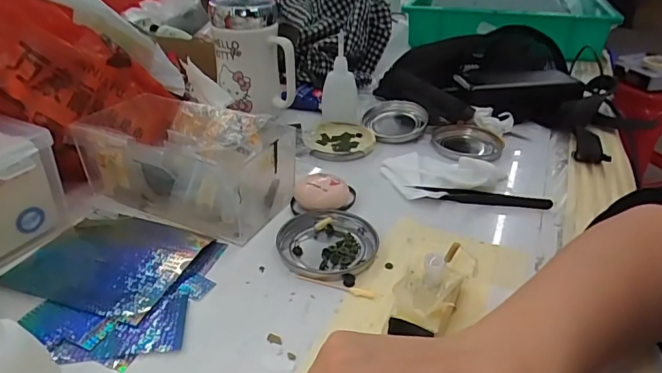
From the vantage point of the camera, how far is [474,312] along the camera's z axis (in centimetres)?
32.0

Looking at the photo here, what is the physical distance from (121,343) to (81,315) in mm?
39

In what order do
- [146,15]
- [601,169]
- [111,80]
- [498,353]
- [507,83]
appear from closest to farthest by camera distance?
[498,353], [111,80], [601,169], [507,83], [146,15]

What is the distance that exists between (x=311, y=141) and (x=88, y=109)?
0.223m

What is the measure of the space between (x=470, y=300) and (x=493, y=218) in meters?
0.119

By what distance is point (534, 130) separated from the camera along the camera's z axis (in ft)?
1.896

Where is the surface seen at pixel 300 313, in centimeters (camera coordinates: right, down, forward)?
(-2.1, 8.6, 31.6)

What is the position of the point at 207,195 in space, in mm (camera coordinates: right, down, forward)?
(-97, 7, 363)

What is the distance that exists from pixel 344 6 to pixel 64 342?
57.0cm

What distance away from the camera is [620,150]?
0.539 metres

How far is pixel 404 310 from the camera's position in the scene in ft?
0.887

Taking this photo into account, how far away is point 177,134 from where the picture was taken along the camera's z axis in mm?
446

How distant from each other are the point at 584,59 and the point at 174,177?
70.1 cm

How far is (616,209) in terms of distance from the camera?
1.039 feet

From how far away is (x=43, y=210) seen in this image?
0.368 metres

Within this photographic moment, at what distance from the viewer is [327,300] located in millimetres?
323

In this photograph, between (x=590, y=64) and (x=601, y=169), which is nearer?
(x=601, y=169)

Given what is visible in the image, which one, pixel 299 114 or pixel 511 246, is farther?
pixel 299 114

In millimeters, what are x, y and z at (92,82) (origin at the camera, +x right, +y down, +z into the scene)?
(-208, -91, 405)

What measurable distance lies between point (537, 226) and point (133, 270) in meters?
0.333

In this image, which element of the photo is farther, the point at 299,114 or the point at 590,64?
the point at 590,64

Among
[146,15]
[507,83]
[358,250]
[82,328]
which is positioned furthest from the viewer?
[146,15]

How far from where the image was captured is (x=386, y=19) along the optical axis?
71.7 centimetres
